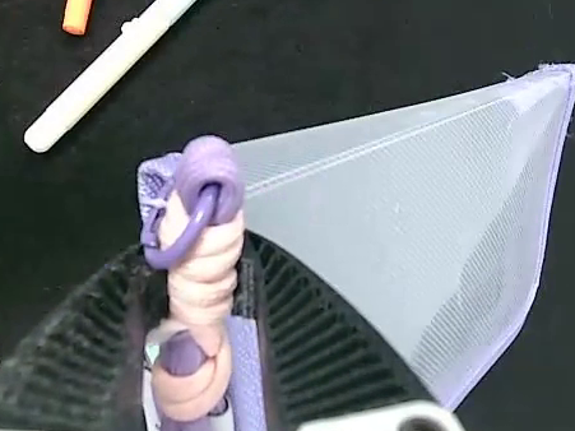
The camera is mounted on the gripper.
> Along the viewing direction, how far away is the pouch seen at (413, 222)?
Approx. 25.3 centimetres.
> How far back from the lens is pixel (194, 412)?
Approx. 12.5 centimetres.
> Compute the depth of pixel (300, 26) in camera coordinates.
Approx. 28.3 centimetres.
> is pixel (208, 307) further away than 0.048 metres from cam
Yes.
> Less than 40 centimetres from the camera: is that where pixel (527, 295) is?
Yes.
